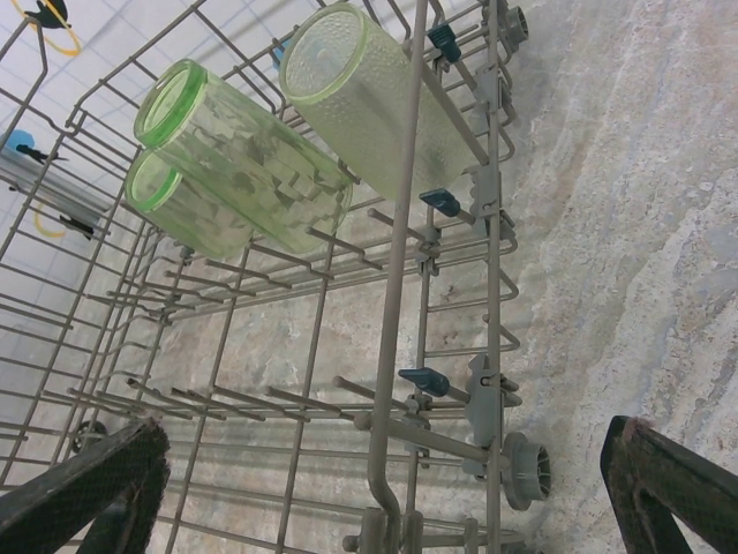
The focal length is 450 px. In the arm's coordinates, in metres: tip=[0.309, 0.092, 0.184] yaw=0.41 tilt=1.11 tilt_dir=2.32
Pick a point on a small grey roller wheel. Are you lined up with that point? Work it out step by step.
Small grey roller wheel: at (526, 479)
Going straight down, the gripper lands at: (585, 505)
Error right in the picture ≈ -0.018 m
Error up in the picture ≈ 0.010 m
Picture right, in the arm's axes = (cos(yaw), sin(yaw)) = (cos(0.41), sin(0.41)) = (0.917, 0.399)
Picture up, in the arm's axes = (-sin(yaw), cos(yaw)) = (-0.399, 0.917)
Move = error right × picture right + error up × picture up = -0.018 × (0.917, 0.399) + 0.010 × (-0.399, 0.917) = (-0.020, 0.002) m
New position = tip + move = (0.309, 0.092) + (-0.020, 0.002) = (0.289, 0.094) m
Distance to move = √((-0.020)² + 0.002²) = 0.02010 m
Lined up (within 0.02 m)? 0.02010 ≥ 0.02, so no
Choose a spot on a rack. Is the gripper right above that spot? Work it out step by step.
Rack: at (165, 316)
Going straight down, the gripper lands at: (585, 505)
Error right in the picture ≈ -0.352 m
Error up in the picture ≈ 0.186 m
Picture right, in the arm's axes = (cos(yaw), sin(yaw)) = (cos(0.41), sin(0.41)) = (0.917, 0.399)
Picture up, in the arm's axes = (-sin(yaw), cos(yaw)) = (-0.399, 0.917)
Move = error right × picture right + error up × picture up = -0.352 × (0.917, 0.399) + 0.186 × (-0.399, 0.917) = (-0.397, 0.030) m
New position = tip + move = (0.309, 0.092) + (-0.397, 0.030) = (-0.088, 0.122) m
Distance to move = √((-0.397)² + 0.030²) = 0.398 m
Lined up (within 0.02 m)? 0.398 ≥ 0.02, so no
